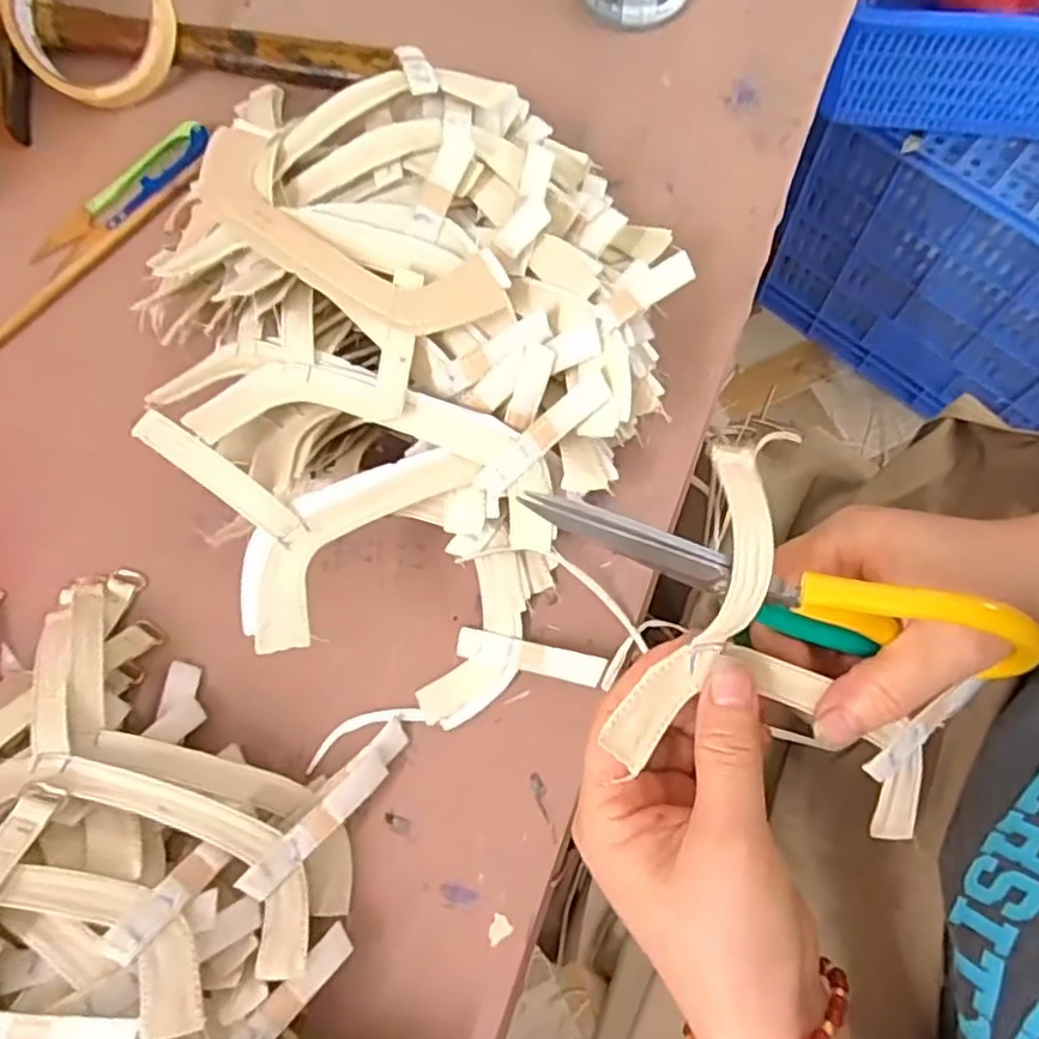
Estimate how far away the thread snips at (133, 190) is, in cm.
42.3
